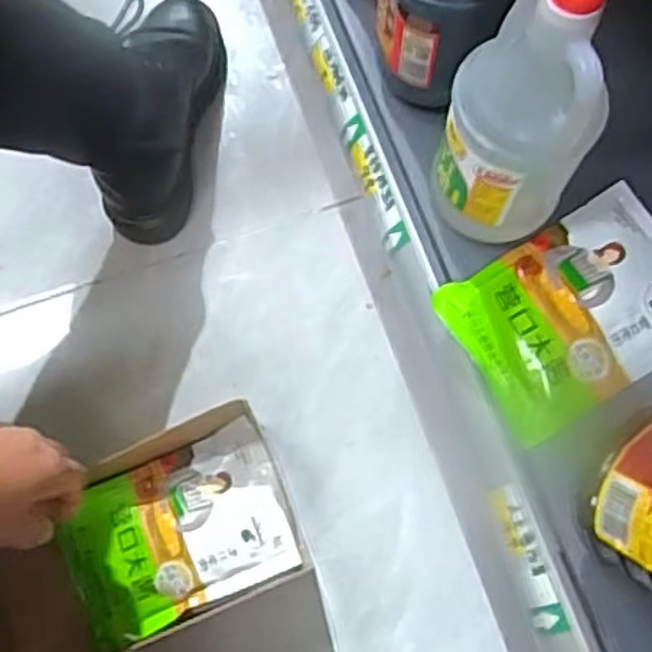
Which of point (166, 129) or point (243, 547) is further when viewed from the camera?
point (166, 129)

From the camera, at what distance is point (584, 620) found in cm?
50.3

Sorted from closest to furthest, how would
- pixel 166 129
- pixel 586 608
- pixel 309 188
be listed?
1. pixel 586 608
2. pixel 166 129
3. pixel 309 188

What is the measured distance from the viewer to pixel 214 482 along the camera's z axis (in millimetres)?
632

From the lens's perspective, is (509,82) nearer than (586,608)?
Yes

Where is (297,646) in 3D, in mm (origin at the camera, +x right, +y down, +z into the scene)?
(-23, 256, 659)

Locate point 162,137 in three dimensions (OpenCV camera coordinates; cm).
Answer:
(-13.9, -16.0, 68.3)

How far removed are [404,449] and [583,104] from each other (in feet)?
1.21

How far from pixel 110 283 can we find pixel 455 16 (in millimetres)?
403

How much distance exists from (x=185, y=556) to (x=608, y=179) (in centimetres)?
41.4

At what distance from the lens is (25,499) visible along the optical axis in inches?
19.30

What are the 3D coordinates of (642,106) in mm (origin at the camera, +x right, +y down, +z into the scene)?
(236, -164, 603)

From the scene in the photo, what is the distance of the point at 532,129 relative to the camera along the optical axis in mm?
444

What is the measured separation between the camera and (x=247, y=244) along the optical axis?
29.56 inches

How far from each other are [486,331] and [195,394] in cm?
28.6

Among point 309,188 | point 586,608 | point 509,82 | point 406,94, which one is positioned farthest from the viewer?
point 309,188

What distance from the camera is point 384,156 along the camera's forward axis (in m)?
0.60

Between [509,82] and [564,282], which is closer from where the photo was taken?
[509,82]

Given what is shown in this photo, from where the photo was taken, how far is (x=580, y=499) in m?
0.51

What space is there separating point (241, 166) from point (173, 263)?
0.382 ft

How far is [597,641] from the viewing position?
1.646 ft

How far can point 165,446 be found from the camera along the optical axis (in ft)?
2.06

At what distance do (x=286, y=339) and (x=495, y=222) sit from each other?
259 mm
